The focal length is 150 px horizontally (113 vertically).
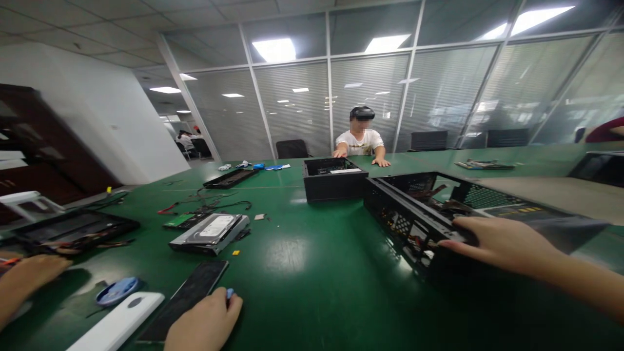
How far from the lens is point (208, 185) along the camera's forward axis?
3.168 feet

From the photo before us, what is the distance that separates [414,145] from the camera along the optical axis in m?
2.303

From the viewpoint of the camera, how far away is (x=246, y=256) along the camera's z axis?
16.89 inches

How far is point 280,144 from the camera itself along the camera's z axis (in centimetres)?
245.6

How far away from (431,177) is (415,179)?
7.2 centimetres

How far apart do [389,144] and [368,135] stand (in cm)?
142.4

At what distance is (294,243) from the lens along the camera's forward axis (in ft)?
1.513

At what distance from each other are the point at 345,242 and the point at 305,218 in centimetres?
19.6

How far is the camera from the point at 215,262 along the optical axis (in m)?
0.405

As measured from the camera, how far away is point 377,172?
65.91 inches

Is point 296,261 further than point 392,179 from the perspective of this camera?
No

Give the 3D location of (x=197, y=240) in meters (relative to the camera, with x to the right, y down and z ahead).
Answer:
(-0.336, 0.227, 0.435)

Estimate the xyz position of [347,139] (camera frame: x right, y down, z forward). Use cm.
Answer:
(31.5, -51.9, 143.4)

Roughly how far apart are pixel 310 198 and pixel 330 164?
1.254ft

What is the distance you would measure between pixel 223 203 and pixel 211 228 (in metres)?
0.325

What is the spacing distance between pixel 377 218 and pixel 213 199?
81.8 centimetres

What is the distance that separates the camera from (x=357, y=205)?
62.8 centimetres

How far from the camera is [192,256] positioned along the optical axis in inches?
16.62

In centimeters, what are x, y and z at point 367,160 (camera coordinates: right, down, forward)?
(56.8, -28.8, 161.7)
